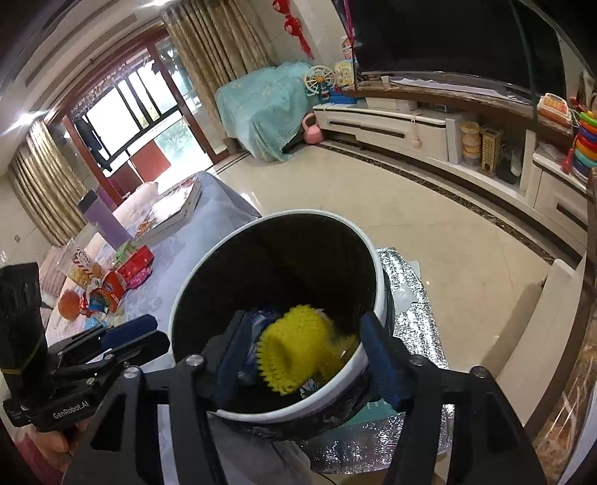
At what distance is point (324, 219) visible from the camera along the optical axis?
20.8 cm

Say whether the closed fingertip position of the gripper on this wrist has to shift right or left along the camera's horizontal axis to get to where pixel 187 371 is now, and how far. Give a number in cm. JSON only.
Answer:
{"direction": "left", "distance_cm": 4.2}

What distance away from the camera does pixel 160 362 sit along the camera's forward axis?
0.186 meters

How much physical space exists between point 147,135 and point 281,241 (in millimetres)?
4002

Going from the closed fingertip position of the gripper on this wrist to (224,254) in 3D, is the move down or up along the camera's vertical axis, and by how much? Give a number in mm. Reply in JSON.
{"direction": "up", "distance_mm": 38}

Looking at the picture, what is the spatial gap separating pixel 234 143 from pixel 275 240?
2.431m

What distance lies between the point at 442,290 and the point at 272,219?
0.575m

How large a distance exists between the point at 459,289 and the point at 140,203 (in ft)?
6.997

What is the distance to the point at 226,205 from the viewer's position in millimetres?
405

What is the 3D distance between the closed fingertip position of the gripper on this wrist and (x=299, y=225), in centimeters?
12.1

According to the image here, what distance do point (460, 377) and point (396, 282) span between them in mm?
415

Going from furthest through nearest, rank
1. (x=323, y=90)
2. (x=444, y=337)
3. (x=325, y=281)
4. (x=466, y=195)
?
(x=323, y=90)
(x=466, y=195)
(x=444, y=337)
(x=325, y=281)

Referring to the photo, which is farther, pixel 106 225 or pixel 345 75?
pixel 345 75

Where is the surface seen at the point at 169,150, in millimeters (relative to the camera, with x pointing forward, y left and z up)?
(3003, 2177, 1711)

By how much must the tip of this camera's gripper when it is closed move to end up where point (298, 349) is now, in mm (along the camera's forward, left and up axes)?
(70, 5, -49)

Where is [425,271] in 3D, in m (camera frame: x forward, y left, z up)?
(0.648, -0.382, -0.049)

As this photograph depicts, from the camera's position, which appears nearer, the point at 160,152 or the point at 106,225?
the point at 106,225

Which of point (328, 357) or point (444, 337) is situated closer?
point (328, 357)

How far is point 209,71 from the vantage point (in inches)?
65.05

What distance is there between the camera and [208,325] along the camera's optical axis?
0.219 meters

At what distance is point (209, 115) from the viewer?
195.8 centimetres

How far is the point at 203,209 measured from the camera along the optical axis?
386 millimetres

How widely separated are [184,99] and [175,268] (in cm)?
256.9

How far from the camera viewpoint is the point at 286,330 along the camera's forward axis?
0.707ft

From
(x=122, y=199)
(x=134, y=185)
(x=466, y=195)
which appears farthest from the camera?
(x=134, y=185)

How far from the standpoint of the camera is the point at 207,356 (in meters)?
0.079

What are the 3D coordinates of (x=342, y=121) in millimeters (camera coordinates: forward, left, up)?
(1287, -250, 865)
